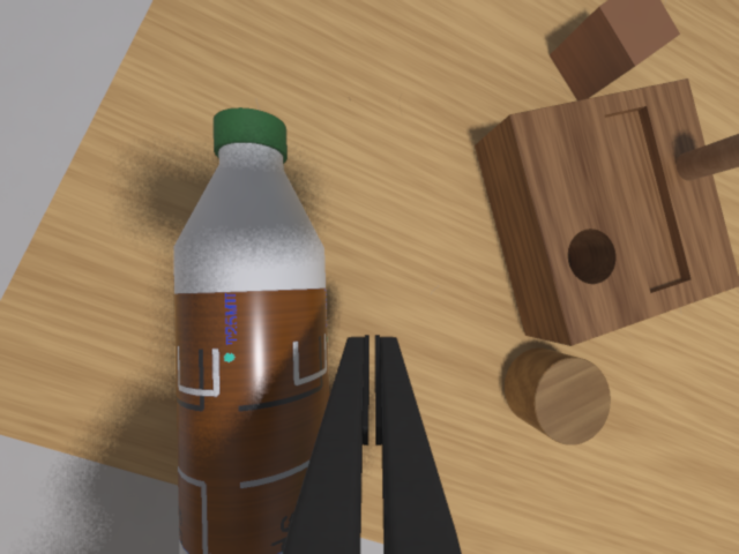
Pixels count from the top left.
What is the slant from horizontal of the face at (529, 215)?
around 90 deg
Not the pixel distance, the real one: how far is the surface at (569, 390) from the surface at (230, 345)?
around 0.164 meters
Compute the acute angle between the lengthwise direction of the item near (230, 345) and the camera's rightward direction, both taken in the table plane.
around 88 deg
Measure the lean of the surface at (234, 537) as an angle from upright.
around 82 deg
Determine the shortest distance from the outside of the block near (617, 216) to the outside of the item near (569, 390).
around 0.009 meters
